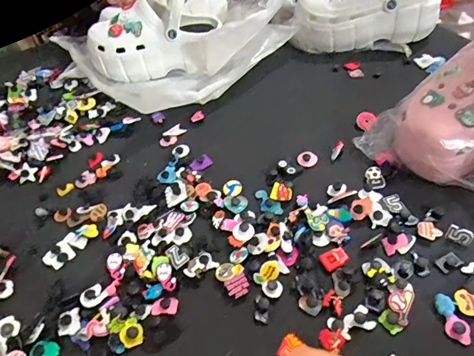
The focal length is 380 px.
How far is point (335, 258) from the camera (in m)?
0.42
